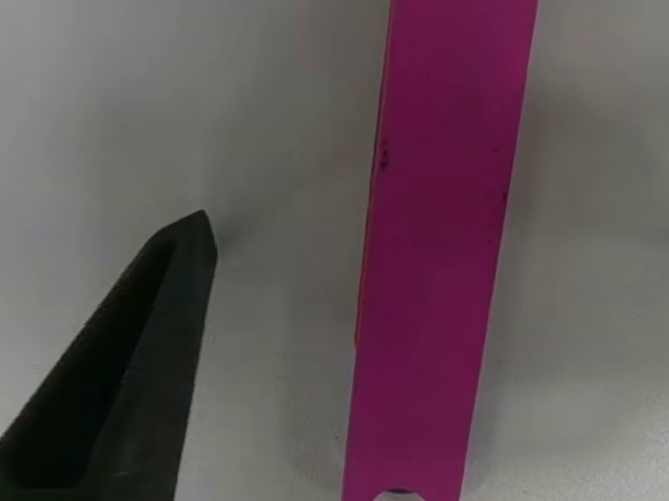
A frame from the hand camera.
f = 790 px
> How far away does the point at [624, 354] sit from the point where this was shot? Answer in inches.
5.2 in.
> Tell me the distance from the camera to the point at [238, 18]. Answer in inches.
4.9 in.
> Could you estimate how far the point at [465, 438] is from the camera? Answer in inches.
5.0 in.
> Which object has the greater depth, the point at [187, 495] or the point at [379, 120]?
The point at [187, 495].
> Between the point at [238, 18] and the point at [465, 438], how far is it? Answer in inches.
3.0 in.
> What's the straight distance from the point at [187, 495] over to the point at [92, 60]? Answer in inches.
3.1 in.
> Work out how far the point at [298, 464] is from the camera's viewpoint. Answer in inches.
5.6 in.
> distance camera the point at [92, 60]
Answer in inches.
5.0 in.
